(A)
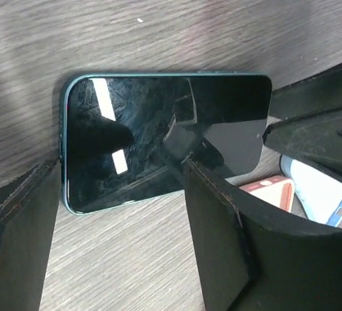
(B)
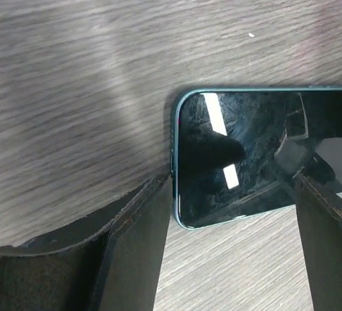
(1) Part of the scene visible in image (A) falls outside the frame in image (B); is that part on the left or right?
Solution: Right
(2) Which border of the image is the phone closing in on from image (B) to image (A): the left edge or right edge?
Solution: Left edge
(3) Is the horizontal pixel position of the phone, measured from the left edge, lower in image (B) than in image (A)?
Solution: No
